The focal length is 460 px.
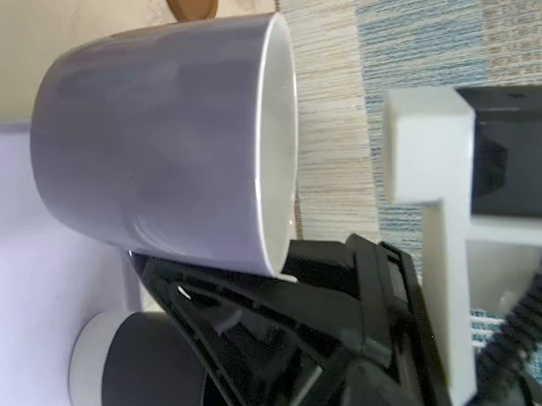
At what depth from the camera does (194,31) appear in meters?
0.154

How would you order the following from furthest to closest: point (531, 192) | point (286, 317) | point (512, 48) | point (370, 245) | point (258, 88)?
point (512, 48), point (370, 245), point (286, 317), point (531, 192), point (258, 88)

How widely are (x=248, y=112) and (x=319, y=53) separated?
0.659 metres

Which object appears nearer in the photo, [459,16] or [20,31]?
[20,31]

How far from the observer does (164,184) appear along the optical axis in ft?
0.491

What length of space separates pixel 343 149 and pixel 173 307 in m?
0.593

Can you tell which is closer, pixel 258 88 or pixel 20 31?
pixel 258 88

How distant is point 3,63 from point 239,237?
0.195m

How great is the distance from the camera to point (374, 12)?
726mm

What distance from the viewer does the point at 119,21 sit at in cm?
35.1

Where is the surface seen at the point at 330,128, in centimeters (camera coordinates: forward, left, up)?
(77.0, -8.2, 11.2)

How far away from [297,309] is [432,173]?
62 millimetres

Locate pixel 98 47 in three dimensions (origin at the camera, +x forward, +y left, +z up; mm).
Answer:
(163, 65, 56)

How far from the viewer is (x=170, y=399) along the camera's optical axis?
0.848ft

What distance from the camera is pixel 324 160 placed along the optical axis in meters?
0.780

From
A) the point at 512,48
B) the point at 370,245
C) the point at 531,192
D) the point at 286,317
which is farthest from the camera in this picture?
the point at 512,48

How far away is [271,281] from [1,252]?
16.0 cm

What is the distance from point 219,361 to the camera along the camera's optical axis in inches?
7.94

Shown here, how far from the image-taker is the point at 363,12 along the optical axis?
0.732 m

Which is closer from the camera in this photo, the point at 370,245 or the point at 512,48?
the point at 370,245

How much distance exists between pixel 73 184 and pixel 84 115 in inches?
1.02

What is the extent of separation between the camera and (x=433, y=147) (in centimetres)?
15.4

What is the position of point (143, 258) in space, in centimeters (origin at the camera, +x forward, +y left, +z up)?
(20.0, 5.5, -2.3)
